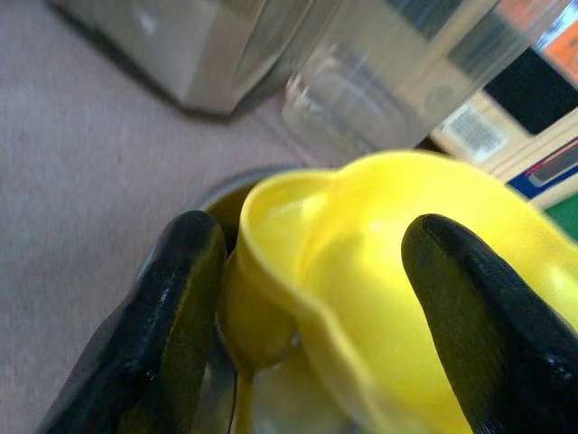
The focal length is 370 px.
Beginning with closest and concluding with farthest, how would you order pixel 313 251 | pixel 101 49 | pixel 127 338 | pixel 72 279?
pixel 127 338, pixel 72 279, pixel 313 251, pixel 101 49

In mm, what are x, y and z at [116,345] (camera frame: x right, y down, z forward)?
(-27, 20, 56)

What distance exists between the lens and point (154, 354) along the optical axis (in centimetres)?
5.5

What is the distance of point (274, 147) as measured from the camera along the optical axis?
19.4cm

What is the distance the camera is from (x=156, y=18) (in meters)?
0.139

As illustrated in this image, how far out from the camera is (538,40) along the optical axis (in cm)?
17.9

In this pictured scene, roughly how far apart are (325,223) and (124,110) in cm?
10.4

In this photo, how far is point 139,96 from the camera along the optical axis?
0.170 metres

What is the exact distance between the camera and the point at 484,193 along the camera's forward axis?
0.495 ft

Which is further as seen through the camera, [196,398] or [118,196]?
[118,196]

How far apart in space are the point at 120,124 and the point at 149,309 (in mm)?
123

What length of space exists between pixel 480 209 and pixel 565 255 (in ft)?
0.116

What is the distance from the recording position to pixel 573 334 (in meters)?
0.059

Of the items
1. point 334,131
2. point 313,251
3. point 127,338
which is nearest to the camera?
point 127,338

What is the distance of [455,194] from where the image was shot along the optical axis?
0.154m

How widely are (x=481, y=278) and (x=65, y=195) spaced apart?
0.135 meters

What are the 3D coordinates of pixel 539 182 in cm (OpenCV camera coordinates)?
(15.0, -2.0, 21.6)

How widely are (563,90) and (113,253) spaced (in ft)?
0.745

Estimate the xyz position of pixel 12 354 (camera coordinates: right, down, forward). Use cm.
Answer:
(-7.8, 3.9, 10.1)

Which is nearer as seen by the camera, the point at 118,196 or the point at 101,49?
the point at 118,196

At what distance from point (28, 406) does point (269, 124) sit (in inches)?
6.25

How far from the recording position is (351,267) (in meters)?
0.150

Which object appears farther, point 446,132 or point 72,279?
point 446,132
